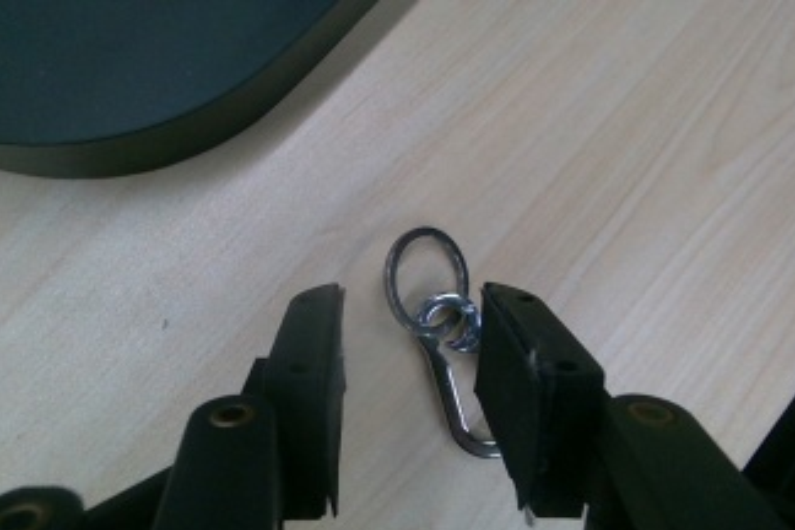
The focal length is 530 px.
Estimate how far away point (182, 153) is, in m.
0.138
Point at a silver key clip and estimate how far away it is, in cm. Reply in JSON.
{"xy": [450, 305], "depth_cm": 15.1}
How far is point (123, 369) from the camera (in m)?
0.140
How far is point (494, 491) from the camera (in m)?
0.155
